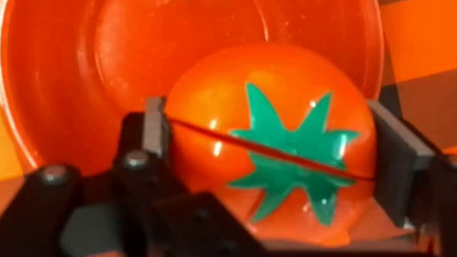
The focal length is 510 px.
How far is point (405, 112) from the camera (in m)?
0.27
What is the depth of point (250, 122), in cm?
13.2
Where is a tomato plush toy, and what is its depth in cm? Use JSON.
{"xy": [266, 109], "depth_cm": 13.2}
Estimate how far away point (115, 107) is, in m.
0.27
